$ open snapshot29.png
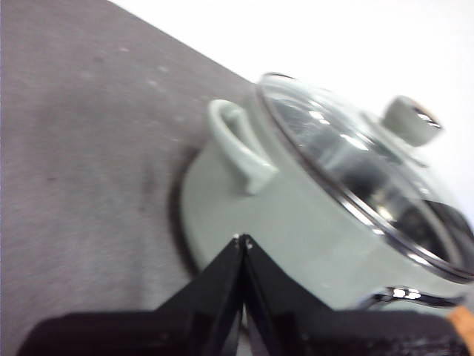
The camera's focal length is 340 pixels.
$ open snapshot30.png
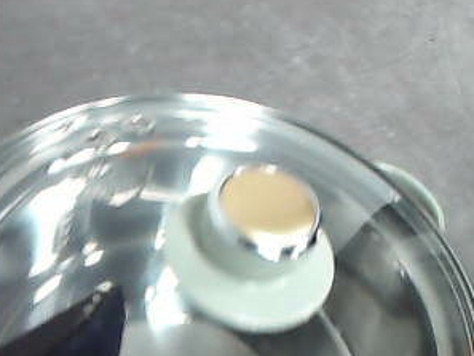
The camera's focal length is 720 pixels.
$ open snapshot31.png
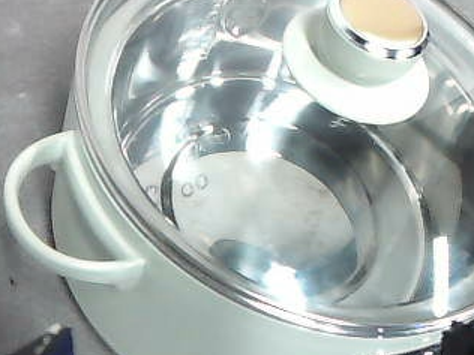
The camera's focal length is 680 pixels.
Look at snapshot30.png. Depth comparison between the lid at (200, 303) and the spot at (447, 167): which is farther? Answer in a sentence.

The spot at (447, 167) sits farther back.

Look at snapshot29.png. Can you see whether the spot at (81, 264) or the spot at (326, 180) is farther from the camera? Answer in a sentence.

The spot at (81, 264) sits farther back.

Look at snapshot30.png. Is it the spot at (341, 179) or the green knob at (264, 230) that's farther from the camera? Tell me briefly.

The spot at (341, 179), by depth.

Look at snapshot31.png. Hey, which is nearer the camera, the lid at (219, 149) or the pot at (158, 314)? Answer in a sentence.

The nearer one is the pot.

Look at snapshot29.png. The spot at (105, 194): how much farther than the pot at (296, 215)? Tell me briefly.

About 7.8 centimeters.

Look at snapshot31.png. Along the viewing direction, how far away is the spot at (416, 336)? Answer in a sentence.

It's 27.2 centimeters away.

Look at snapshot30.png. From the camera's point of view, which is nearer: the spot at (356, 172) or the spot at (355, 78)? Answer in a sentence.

The spot at (356, 172) is the nearer one.

